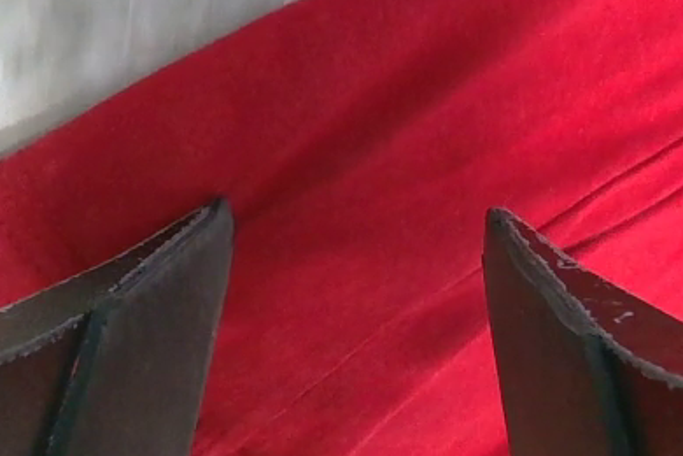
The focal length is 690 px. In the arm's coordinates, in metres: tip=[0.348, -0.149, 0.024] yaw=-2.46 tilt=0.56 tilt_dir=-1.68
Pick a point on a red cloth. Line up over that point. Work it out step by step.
Red cloth: at (671, 57)
Where the gripper would land: (334, 194)
Gap right in the image: about 0.091 m
Gap up in the image: about 0.023 m
Image right, in the arm's axes = (cos(yaw), sin(yaw)) = (cos(-2.46), sin(-2.46)) = (-0.777, -0.630)
Image up, in the arm's axes = (-sin(yaw), cos(yaw)) = (0.630, -0.777)
Move = gap right * image right + gap up * image up = 0.091 * (-0.777, -0.630) + 0.023 * (0.630, -0.777) = (-0.056, -0.075) m
New position = tip + move = (0.348, -0.149) + (-0.056, -0.075) = (0.292, -0.224) m
Distance to move = sqrt((-0.056)^2 + (-0.075)^2) = 0.094 m
Lined up before moving (within 0.02 m)? 0.094 >= 0.02, so no
